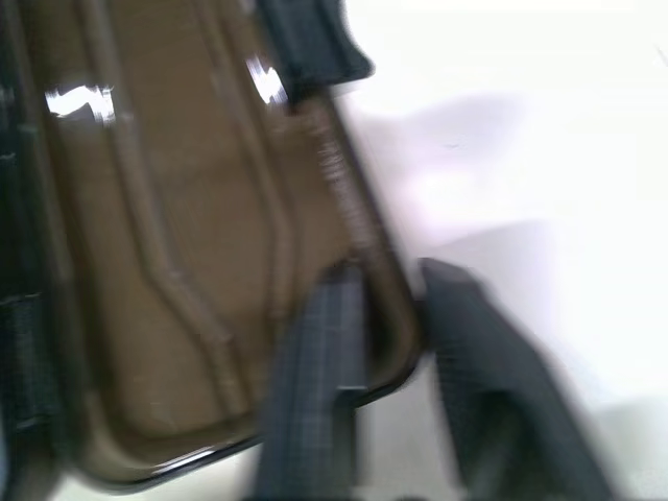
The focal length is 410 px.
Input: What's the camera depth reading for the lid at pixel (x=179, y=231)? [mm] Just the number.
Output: 100
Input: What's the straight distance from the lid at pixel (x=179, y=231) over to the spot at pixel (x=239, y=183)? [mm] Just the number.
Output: 19
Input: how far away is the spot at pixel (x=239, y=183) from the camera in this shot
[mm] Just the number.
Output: 105
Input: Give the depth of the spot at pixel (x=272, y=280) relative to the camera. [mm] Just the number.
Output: 98
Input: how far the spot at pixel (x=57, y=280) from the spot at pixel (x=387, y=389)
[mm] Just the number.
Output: 75
